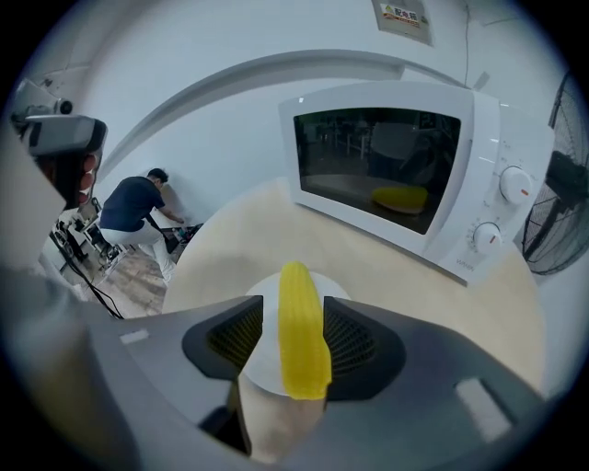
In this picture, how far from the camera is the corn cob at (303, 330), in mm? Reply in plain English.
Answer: Seen from the camera, the corn cob at (303, 330) lies at a depth of 110 millimetres.
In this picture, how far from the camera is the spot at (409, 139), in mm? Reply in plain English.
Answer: Seen from the camera, the spot at (409, 139) lies at a depth of 126 millimetres.
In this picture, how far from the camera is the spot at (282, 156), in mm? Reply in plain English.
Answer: Seen from the camera, the spot at (282, 156) lies at a depth of 1060 millimetres.
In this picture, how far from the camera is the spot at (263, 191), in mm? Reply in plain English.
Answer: Seen from the camera, the spot at (263, 191) lies at a depth of 495 millimetres.
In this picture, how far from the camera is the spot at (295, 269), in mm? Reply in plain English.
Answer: Seen from the camera, the spot at (295, 269) lies at a depth of 182 millimetres.
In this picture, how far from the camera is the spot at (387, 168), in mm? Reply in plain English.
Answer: Seen from the camera, the spot at (387, 168) lies at a depth of 169 millimetres.
